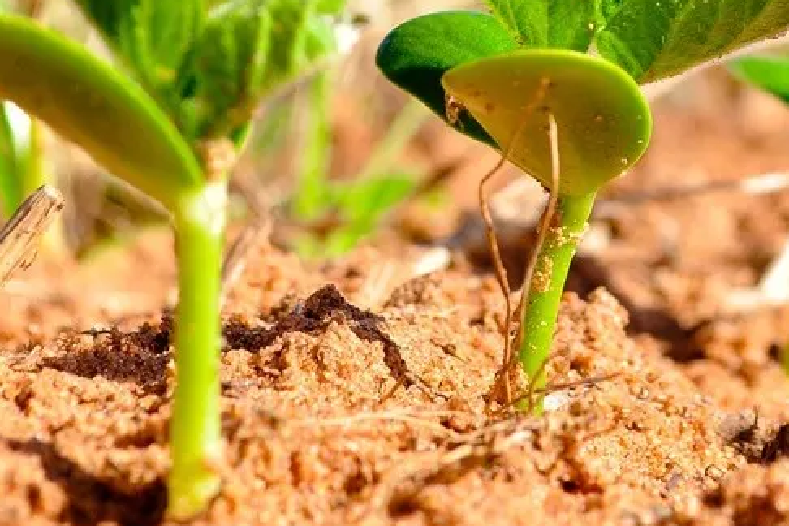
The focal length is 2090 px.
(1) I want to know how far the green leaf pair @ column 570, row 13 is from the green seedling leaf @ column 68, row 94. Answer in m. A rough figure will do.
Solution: approximately 0.04 meters
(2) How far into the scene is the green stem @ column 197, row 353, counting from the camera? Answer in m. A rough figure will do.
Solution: approximately 0.13 meters
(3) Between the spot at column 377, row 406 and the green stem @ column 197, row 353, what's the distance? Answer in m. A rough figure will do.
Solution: approximately 0.02 meters
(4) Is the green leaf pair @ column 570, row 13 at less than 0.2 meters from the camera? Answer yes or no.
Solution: yes
